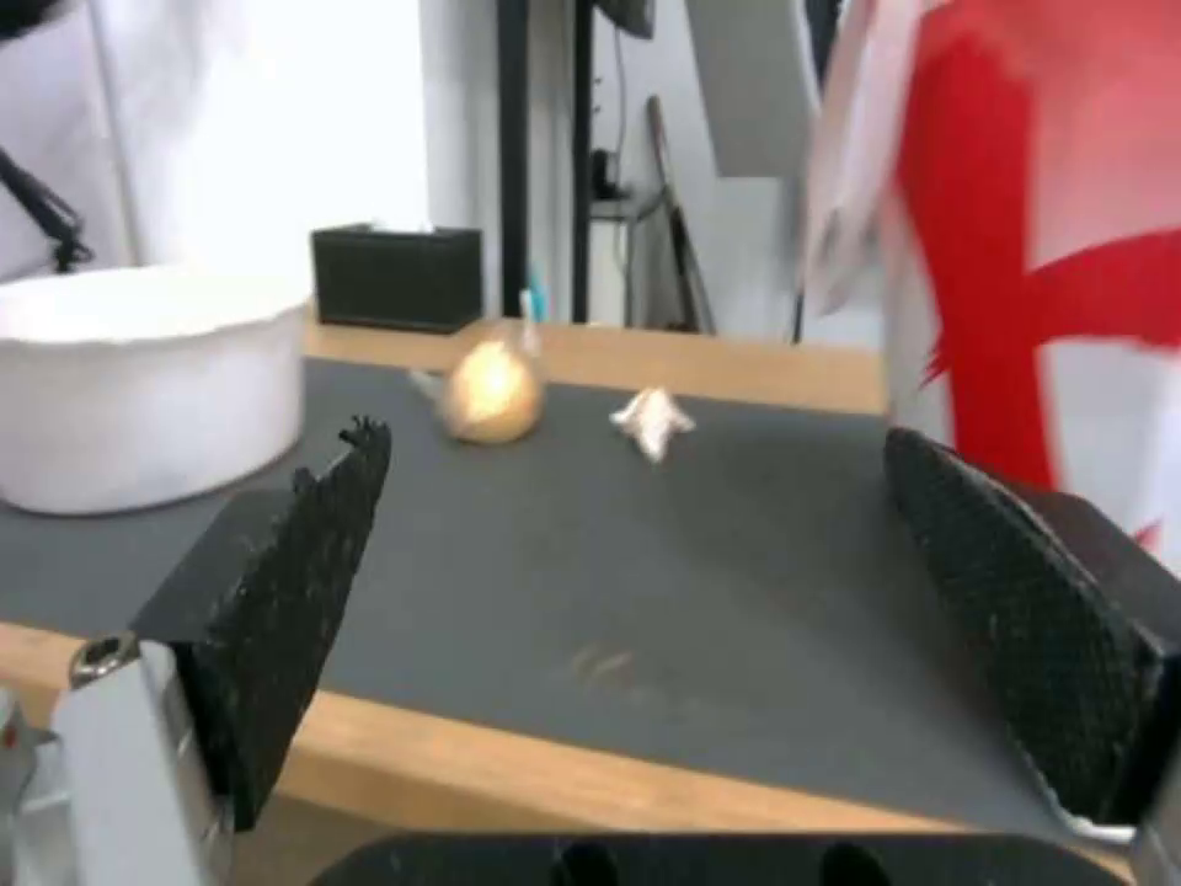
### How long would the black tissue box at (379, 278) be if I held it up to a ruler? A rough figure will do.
Approximately 220 mm

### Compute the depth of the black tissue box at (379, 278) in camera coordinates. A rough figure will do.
Approximately 792 mm

